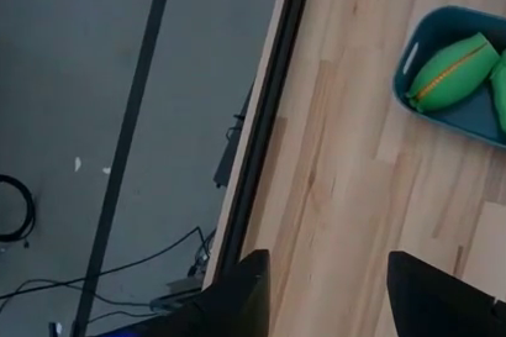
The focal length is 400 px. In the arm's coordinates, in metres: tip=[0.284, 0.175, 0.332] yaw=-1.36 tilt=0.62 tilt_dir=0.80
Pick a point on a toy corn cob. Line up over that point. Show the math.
Toy corn cob: at (456, 70)
Where the gripper would land: (424, 267)
Error right in the image ≈ 0.043 m
Error up in the image ≈ 0.188 m
Image right, in the arm's axes = (cos(yaw), sin(yaw)) = (cos(-1.36), sin(-1.36)) = (0.209, -0.978)
Image up, in the arm's axes = (-sin(yaw), cos(yaw)) = (0.978, 0.209)
Move = error right × image right + error up × image up = 0.043 × (0.209, -0.978) + 0.188 × (0.978, 0.209) = (0.193, -0.003) m
New position = tip + move = (0.284, 0.175) + (0.193, -0.003) = (0.477, 0.172) m
Distance to move = √(0.193² + (-0.003)²) = 0.193 m
Already lined up (within 0.02 m)? 0.193 ≥ 0.02, so no
